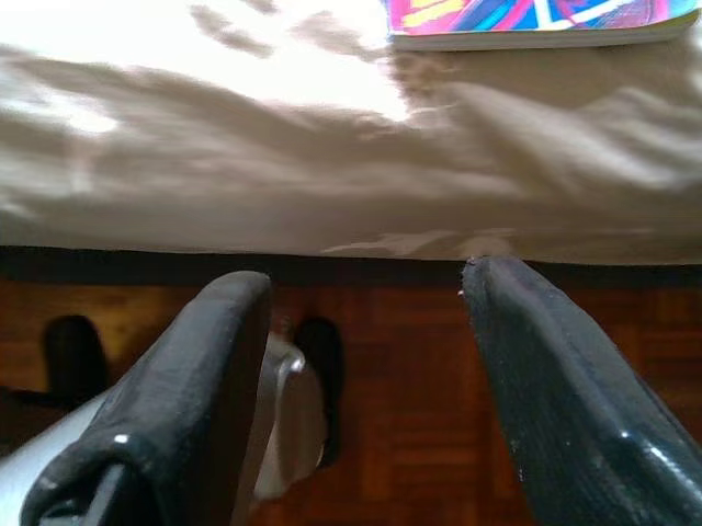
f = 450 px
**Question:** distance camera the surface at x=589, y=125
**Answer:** ~25 centimeters

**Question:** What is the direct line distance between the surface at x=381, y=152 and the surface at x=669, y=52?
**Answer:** ~17 centimeters

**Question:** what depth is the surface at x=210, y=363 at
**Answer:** ~6 centimeters

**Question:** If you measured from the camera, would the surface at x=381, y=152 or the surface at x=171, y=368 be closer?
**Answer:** the surface at x=171, y=368

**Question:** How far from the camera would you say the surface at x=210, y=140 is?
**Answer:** ~26 centimeters

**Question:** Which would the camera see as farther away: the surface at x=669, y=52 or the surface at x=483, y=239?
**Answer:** the surface at x=483, y=239

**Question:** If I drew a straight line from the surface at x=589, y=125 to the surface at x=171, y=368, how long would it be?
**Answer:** ~27 centimeters

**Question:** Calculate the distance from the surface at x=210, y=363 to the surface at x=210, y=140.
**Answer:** ~23 centimeters

